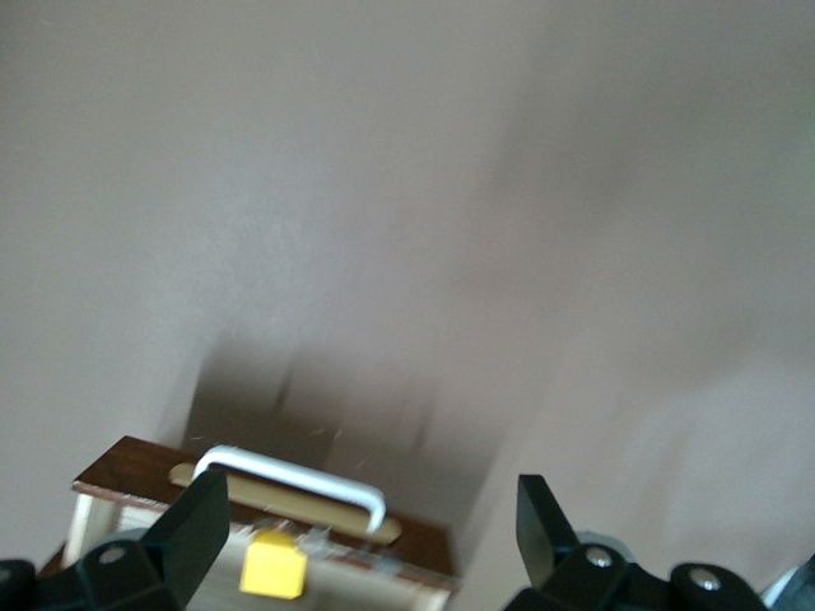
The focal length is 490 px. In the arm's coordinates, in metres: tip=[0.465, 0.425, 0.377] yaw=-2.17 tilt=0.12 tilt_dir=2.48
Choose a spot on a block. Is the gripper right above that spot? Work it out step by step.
Block: at (275, 564)
Where the gripper would land: (399, 281)
Gap right in the image ≈ -0.108 m
Gap up in the image ≈ -0.221 m
Image right, in the arm's axes = (cos(yaw), sin(yaw)) = (cos(-2.17), sin(-2.17)) = (-0.564, -0.826)
Image up, in the arm's axes = (-sin(yaw), cos(yaw)) = (0.826, -0.564)
Move = gap right * image right + gap up * image up = -0.108 * (-0.564, -0.826) + (-0.221) * (0.826, -0.564) = (-0.122, 0.214) m
New position = tip + move = (0.465, 0.425) + (-0.122, 0.214) = (0.343, 0.639) m
Length of the move = sqrt((-0.122)^2 + 0.214^2) = 0.246 m
Lined up (within 0.02 m)? 0.246 >= 0.02, so no
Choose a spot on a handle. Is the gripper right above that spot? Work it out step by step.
Handle: at (299, 477)
Where the gripper would land: (399, 281)
Gap right in the image ≈ -0.086 m
Gap up in the image ≈ -0.144 m
Image right, in the arm's axes = (cos(yaw), sin(yaw)) = (cos(-2.17), sin(-2.17)) = (-0.564, -0.826)
Image up, in the arm's axes = (-sin(yaw), cos(yaw)) = (0.826, -0.564)
Move = gap right * image right + gap up * image up = -0.086 * (-0.564, -0.826) + (-0.144) * (0.826, -0.564) = (-0.070, 0.152) m
New position = tip + move = (0.465, 0.425) + (-0.070, 0.152) = (0.395, 0.577) m
Length of the move = sqrt((-0.070)^2 + 0.152^2) = 0.167 m
Lined up (within 0.02 m)? 0.167 >= 0.02, so no
